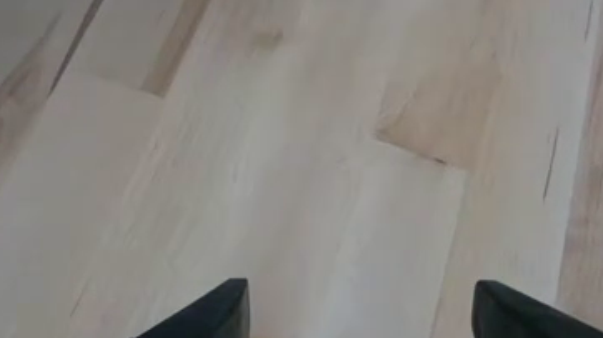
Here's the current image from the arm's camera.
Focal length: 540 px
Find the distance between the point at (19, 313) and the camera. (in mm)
191 millimeters

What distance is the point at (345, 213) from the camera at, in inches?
8.6 inches

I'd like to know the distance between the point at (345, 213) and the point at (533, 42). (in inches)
5.1 inches

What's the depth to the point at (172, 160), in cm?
21.9 centimeters

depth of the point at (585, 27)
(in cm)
26.6 centimeters

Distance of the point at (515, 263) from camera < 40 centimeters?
yes

